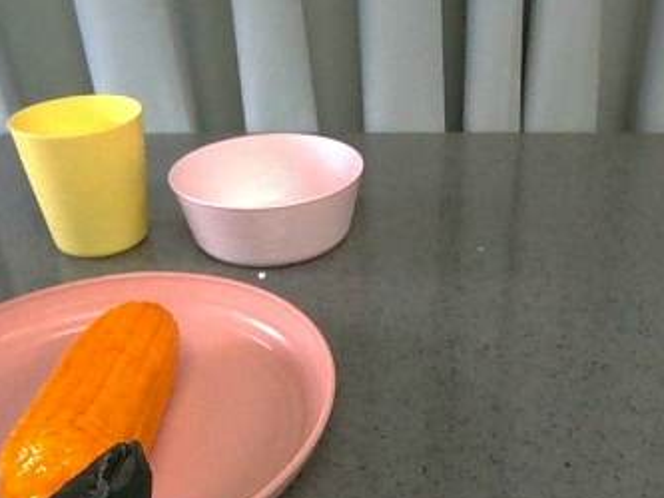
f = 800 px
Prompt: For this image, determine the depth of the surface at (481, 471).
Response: 32.3 cm.

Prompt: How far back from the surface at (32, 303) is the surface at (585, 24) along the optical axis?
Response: 22.8 cm.

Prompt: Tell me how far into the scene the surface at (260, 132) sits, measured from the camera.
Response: 72.2 cm.

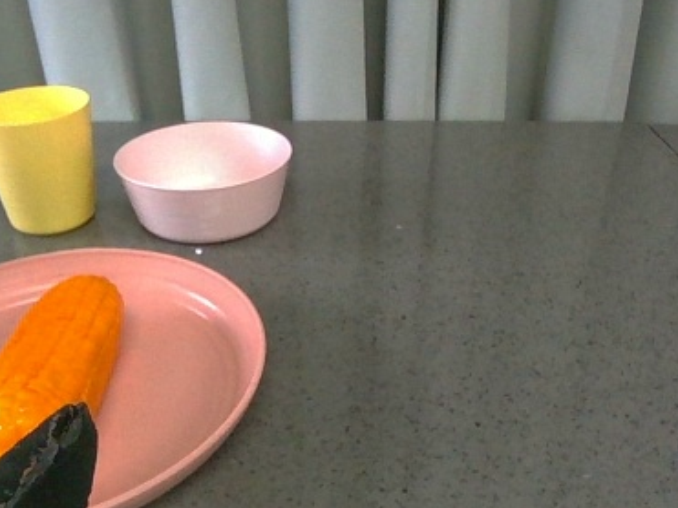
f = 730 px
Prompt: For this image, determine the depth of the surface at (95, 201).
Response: 53.6 cm.

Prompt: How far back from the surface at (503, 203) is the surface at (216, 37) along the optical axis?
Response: 11.8 cm.

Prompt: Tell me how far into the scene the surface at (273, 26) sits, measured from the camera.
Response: 68.1 cm.

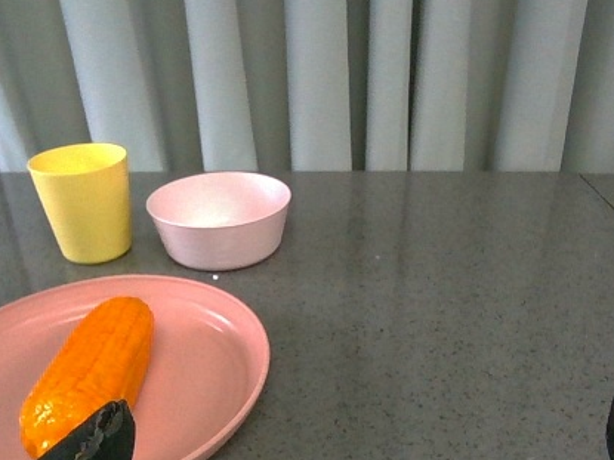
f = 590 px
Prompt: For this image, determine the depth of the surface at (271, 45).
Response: 67.0 cm.

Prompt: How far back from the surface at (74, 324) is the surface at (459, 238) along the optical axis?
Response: 13.9 cm.

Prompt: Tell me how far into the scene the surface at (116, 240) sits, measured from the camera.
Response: 49.9 cm.

